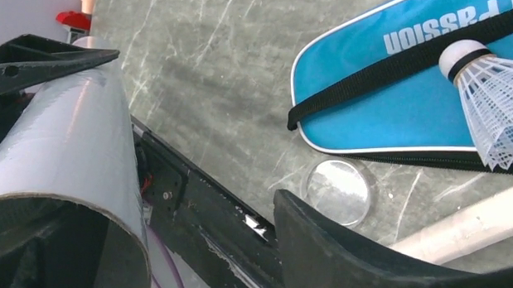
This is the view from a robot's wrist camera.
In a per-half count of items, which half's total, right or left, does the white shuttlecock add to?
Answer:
right
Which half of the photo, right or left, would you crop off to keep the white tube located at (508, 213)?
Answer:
left
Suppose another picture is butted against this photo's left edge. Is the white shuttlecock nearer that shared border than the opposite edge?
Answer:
no
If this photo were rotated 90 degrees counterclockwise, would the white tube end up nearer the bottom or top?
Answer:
top
